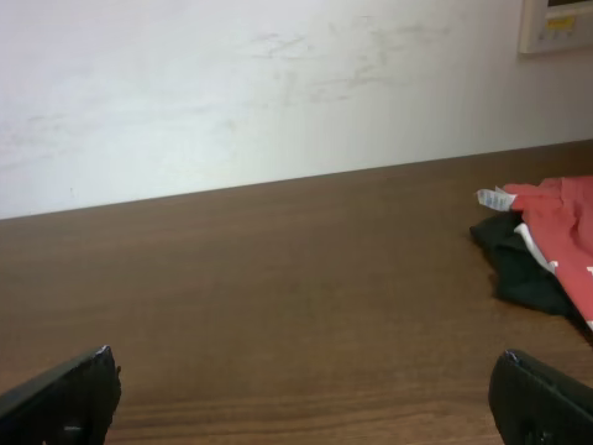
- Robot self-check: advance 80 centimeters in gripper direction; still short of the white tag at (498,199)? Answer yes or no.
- No
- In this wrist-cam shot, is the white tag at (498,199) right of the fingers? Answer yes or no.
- Yes
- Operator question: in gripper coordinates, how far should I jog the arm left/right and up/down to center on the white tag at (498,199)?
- 21.6 centimeters right; 9.3 centimeters down
